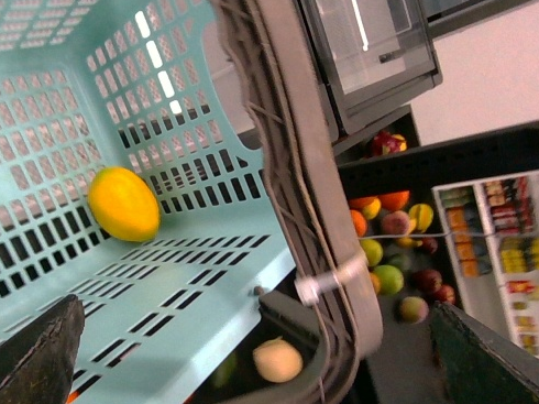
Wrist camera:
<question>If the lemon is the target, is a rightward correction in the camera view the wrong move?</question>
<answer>yes</answer>
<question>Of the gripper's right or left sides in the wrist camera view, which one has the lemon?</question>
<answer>left</answer>
